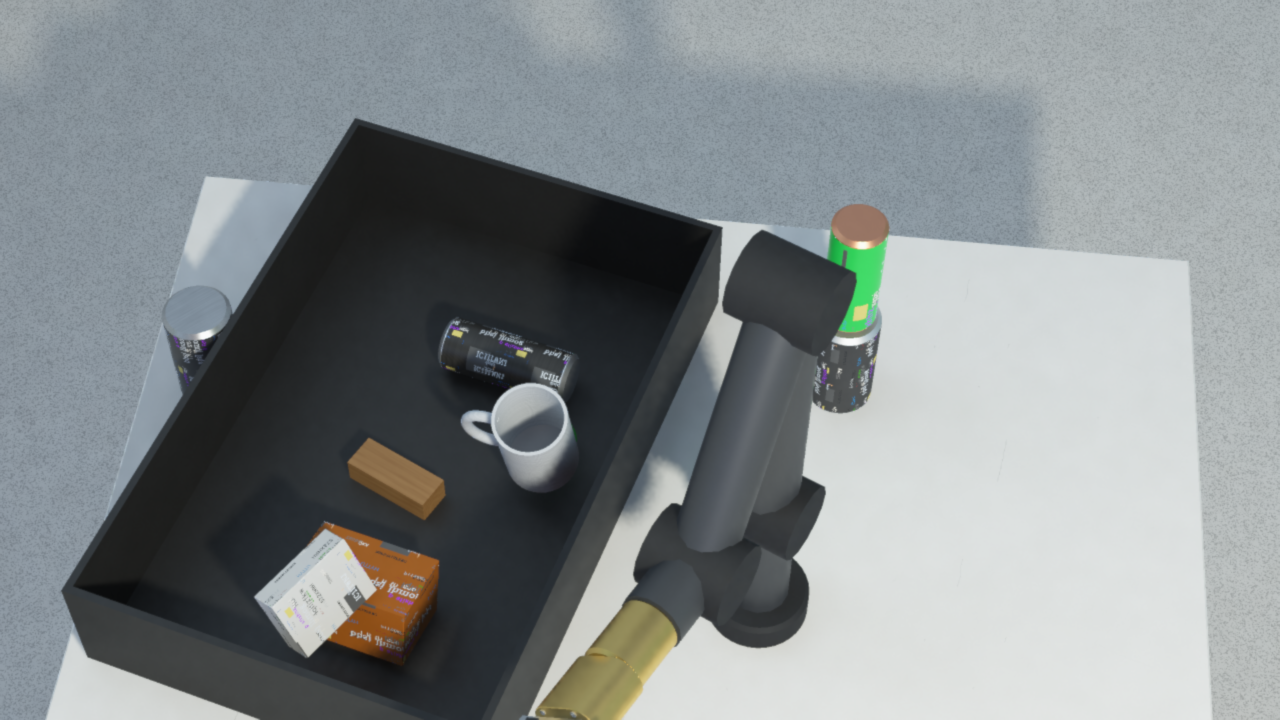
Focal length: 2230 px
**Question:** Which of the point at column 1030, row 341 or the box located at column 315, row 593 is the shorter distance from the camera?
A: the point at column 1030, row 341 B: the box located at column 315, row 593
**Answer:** B

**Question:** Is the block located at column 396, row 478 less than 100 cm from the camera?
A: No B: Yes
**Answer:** A

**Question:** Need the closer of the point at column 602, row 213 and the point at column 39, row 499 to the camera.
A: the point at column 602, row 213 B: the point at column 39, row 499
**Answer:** A

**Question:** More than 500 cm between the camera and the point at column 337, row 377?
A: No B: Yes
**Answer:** A

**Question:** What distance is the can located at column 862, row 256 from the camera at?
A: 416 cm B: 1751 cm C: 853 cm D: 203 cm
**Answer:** D

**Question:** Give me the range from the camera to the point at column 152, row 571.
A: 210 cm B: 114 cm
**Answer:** A

